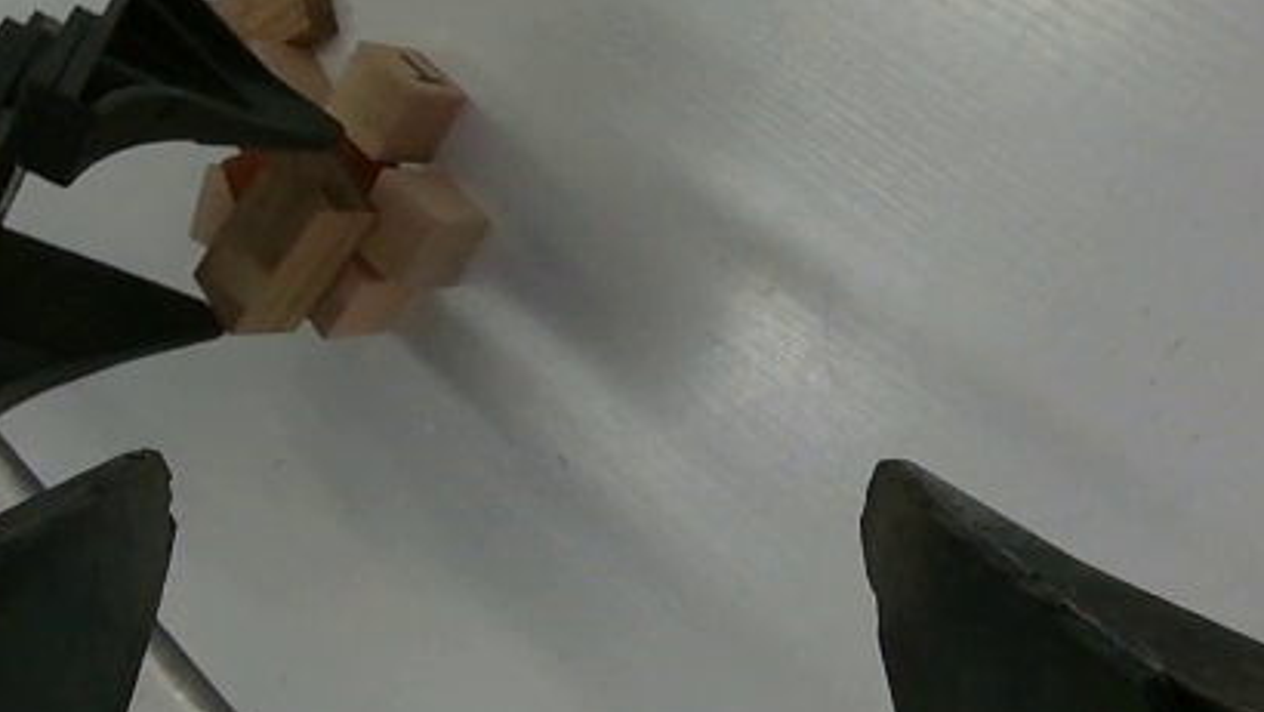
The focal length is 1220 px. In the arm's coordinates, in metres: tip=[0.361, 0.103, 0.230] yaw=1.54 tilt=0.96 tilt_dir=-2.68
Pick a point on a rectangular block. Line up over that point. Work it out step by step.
Rectangular block: at (393, 103)
Going straight down, the gripper lands at: (992, 350)
Error right in the picture ≈ -0.188 m
Error up in the picture ≈ 0.074 m
Picture right, in the arm's axes = (cos(yaw), sin(yaw)) = (cos(1.54), sin(1.54)) = (0.031, 1.000)
Picture up, in the arm's axes = (-sin(yaw), cos(yaw)) = (-1.000, 0.031)
Move = error right · picture right + error up · picture up = -0.188 · (0.031, 1.000) + 0.074 · (-1.000, 0.031) = (-0.080, -0.186) m
Target = tip + move = (0.361, 0.103) + (-0.080, -0.186) = (0.281, -0.083) m
Length of the move = √((-0.080)² + (-0.186)²) = 0.202 m
Lined up before moving (within 0.02 m)? 0.202 ≥ 0.02, so no
